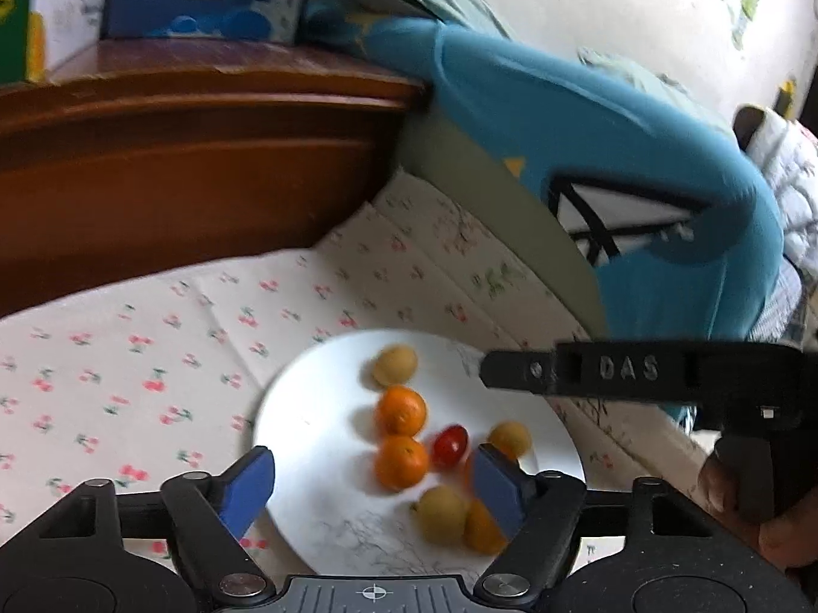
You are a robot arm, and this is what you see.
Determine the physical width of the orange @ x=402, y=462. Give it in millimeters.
Something like 28 mm.

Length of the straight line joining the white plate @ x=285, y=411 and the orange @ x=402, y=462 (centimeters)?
Around 7.4 cm, point to point.

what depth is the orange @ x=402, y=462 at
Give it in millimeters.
Around 230 mm.

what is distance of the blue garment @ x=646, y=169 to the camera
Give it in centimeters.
Looks like 20.9 cm.

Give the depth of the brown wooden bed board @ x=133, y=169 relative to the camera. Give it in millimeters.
Roughly 269 mm from the viewpoint.

